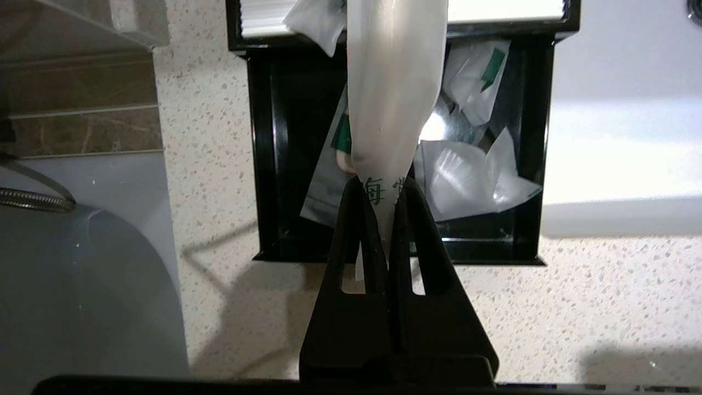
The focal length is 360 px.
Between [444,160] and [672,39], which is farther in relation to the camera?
[672,39]

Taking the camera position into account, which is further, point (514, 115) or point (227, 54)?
point (227, 54)

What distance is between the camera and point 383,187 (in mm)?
131

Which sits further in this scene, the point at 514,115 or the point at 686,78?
the point at 686,78

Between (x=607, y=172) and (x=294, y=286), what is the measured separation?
35.7cm

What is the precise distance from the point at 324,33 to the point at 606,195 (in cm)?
35.8

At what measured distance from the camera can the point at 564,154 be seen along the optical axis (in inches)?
15.38

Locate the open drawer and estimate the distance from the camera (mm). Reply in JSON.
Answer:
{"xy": [263, 164], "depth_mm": 273}

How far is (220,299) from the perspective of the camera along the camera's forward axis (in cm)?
33.4

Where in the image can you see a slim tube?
(392, 99)

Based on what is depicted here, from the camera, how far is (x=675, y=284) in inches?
11.32

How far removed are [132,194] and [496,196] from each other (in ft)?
1.86

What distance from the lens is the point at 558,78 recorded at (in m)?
0.39

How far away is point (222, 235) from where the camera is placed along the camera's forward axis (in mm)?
324

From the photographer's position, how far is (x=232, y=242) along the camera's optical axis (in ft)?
1.06

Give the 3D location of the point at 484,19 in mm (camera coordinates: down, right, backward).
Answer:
(-111, 81, -213)

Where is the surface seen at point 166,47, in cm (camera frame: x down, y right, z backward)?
(-13.4, -15.9, -30.5)

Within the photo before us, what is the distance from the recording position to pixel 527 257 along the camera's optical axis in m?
0.26

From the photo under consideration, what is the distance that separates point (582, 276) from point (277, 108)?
0.945 feet
